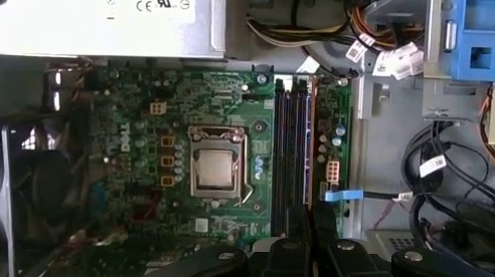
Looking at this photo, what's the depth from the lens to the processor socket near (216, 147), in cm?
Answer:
35.7
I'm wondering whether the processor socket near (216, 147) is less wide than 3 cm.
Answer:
No.
